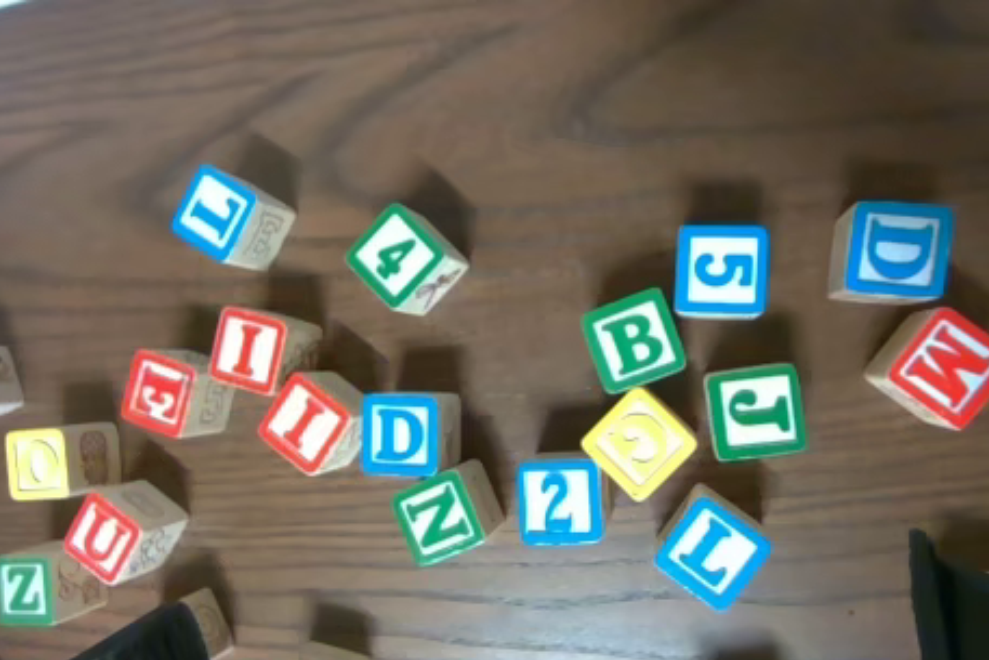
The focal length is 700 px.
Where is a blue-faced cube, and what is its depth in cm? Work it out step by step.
Location: (894, 236)
Endpoints: (888, 301), (895, 202)
Span in the image = √((895 − 888)² + (301 − 202)²) = 99 px
True span ≈ 3.3 cm
Depth = focal length × true span / span in the image = 700 × 3.3 / 99 = 23.3 cm
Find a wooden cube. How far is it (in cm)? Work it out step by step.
Location: (61, 457)
Endpoints: (60, 428), (67, 497)
Span in the image = √((67 − 60)² + (497 − 428)²) = 69 px
True span ≈ 3.0 cm
Depth = focal length × true span / span in the image = 700 × 3.0 / 69 = 30.4 cm
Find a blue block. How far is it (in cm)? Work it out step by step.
Location: (221, 198)
Endpoints: (197, 248), (232, 178)
Span in the image = √((232 − 197)² + (248 − 178)²) = 78 px
True span ≈ 3.1 cm
Depth = focal length × true span / span in the image = 700 × 3.1 / 78 = 27.8 cm
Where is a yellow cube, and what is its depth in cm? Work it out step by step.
Location: (639, 442)
Endpoints: (608, 474), (671, 411)
Span in the image = √((671 − 608)² + (474 − 411)²) = 89 px
True span ≈ 3.1 cm
Depth = focal length × true span / span in the image = 700 × 3.1 / 89 = 24.4 cm
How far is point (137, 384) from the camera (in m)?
0.287
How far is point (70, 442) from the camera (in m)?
0.299
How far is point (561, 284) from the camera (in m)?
0.282
